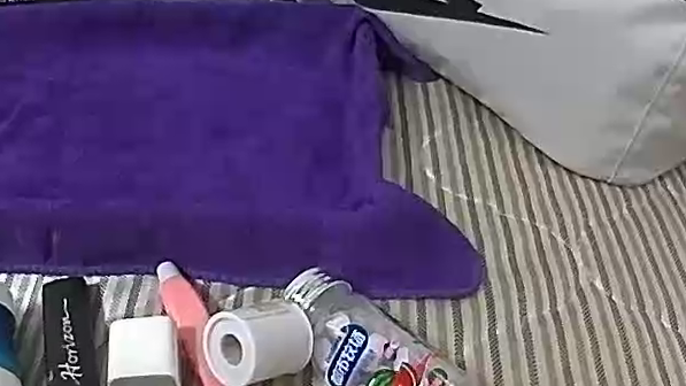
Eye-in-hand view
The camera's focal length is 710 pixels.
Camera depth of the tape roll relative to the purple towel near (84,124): closer.
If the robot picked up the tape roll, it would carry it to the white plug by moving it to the left in the frame.
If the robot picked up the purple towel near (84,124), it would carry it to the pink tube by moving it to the right in the frame.
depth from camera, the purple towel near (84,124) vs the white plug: farther
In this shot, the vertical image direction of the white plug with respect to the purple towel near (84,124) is down.
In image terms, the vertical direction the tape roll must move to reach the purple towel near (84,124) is up.
